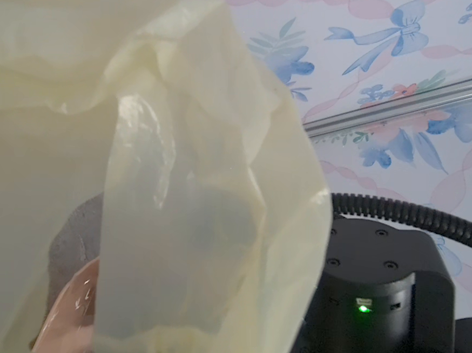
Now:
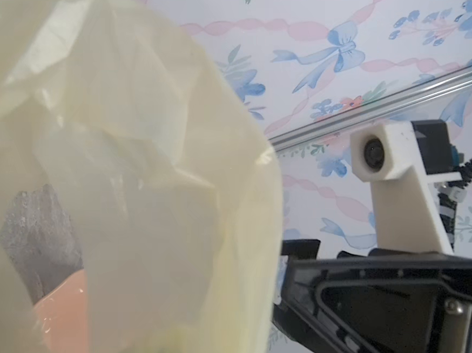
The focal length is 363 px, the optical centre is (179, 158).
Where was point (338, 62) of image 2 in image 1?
[398, 45]
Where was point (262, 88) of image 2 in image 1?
[310, 67]
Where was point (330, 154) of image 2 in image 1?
[374, 144]
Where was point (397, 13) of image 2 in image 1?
out of view
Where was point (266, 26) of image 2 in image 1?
[325, 0]
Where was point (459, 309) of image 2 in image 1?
moved
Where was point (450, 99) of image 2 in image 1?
out of view
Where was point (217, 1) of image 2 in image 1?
out of view
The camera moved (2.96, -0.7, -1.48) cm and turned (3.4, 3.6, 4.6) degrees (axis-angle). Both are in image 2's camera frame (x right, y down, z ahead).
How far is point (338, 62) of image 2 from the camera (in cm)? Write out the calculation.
Same point in image 1: (398, 45)
Lens distortion: small, but non-square pixels can throw off triangulation
Estimated depth ≈ 74.5 cm
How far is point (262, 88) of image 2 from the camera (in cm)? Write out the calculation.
Same point in image 1: (310, 67)
Lens distortion: small, but non-square pixels can throw off triangulation
Estimated depth ≈ 78.1 cm
